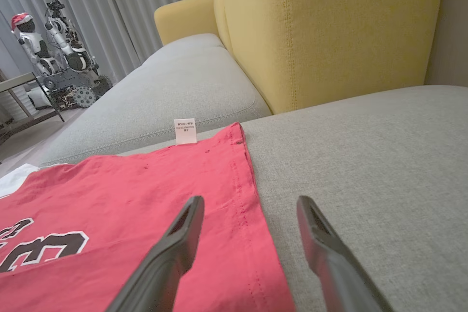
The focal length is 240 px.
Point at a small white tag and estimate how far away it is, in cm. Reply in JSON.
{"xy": [183, 124], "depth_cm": 29.7}
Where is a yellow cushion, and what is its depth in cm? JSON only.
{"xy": [331, 45], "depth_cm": 40.9}
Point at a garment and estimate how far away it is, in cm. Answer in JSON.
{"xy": [55, 242], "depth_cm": 19.1}
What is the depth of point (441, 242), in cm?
13.6
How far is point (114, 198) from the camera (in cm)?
22.5
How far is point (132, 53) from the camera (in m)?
3.134
